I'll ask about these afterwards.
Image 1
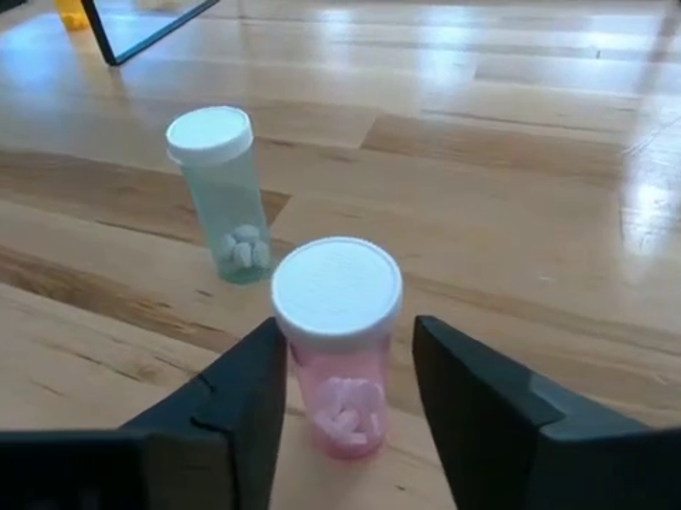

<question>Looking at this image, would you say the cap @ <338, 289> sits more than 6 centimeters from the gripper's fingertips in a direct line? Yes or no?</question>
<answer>no</answer>
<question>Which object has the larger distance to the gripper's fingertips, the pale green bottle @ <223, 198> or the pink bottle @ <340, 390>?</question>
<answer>the pale green bottle</answer>
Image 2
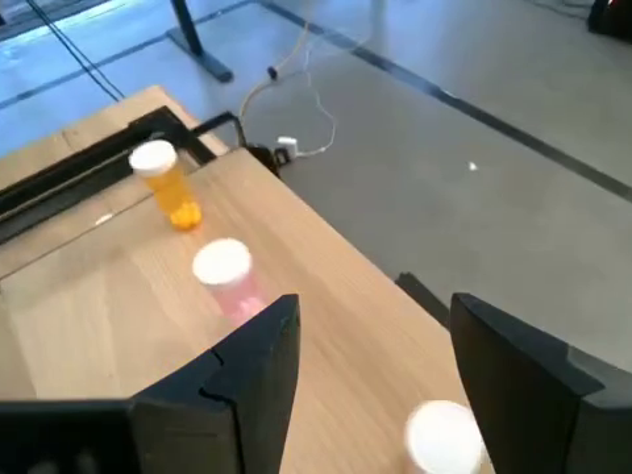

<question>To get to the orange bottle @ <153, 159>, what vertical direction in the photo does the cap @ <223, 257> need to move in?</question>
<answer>up</answer>
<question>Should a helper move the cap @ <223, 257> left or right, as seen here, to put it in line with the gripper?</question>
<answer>right</answer>
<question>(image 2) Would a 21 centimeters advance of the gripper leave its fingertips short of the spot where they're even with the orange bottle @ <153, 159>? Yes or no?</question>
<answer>no</answer>
